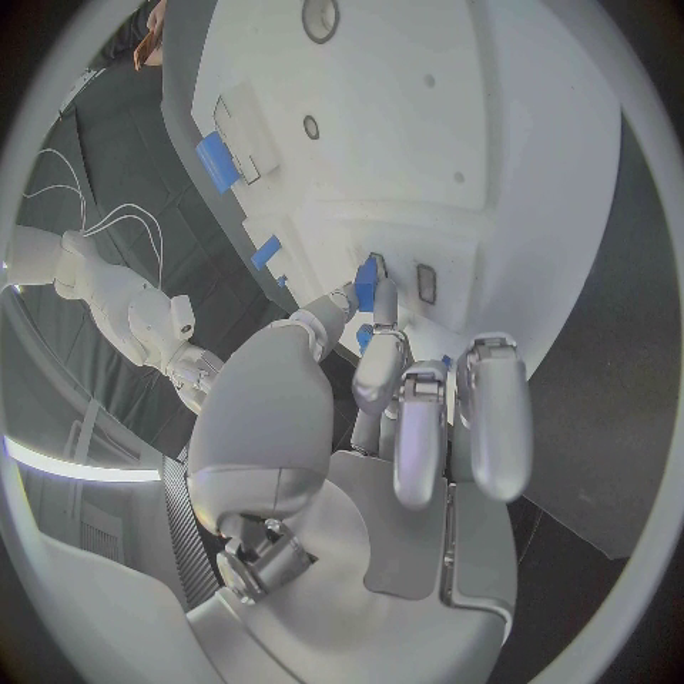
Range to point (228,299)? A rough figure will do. 91 centimeters
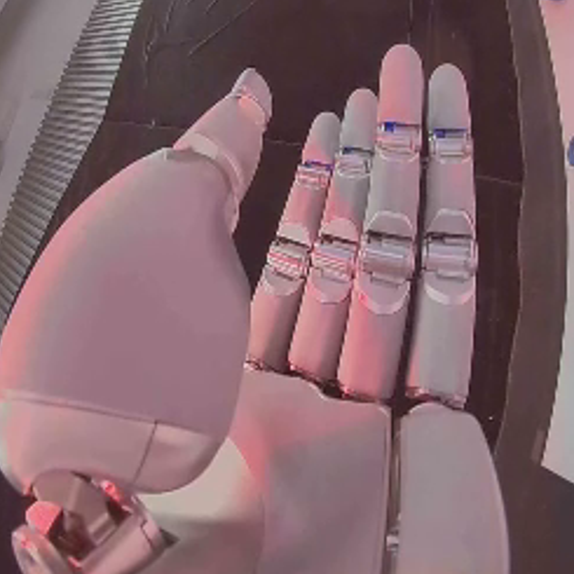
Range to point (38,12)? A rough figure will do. 109 centimeters
